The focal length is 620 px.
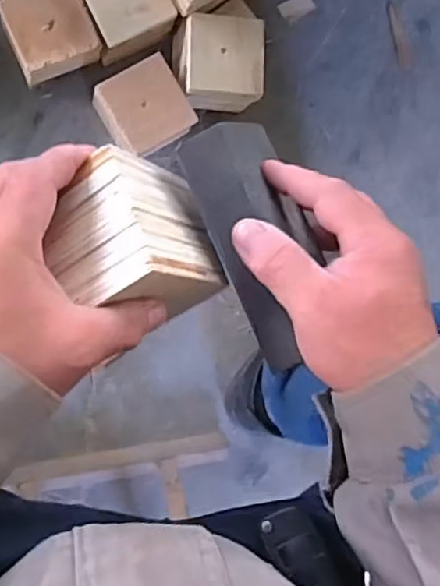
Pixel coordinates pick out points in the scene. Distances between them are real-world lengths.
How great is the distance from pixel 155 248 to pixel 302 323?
0.09 meters

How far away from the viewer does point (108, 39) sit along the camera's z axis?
682 mm

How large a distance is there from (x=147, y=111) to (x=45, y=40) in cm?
14.1

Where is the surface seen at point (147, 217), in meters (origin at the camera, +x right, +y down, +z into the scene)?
(-0.038, -0.040, 0.324)

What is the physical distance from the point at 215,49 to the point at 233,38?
26mm

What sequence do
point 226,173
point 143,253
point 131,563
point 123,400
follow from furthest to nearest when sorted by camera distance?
point 123,400, point 226,173, point 143,253, point 131,563

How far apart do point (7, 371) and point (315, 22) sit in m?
0.70

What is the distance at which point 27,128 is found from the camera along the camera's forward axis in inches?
29.00

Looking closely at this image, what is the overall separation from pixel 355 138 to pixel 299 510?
57.4 centimetres

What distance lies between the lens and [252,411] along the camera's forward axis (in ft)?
2.39

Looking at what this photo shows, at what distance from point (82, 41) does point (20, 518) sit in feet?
1.70

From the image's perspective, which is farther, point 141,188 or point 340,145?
point 340,145

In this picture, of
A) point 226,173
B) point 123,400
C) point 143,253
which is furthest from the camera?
point 123,400

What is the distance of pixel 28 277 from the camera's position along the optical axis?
292 mm

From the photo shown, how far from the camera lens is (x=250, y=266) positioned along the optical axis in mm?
344

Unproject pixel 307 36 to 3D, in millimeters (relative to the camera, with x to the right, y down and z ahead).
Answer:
(117, -342, 810)

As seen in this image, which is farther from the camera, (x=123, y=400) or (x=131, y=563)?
(x=123, y=400)

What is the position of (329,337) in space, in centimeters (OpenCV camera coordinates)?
(5.4, 2.2, 32.6)

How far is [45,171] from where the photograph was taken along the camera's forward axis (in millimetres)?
309

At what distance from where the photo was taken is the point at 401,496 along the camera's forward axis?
32.4cm

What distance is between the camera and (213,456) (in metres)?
0.78

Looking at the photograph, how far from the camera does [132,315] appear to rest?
1.049 feet

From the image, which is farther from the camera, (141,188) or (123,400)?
(123,400)
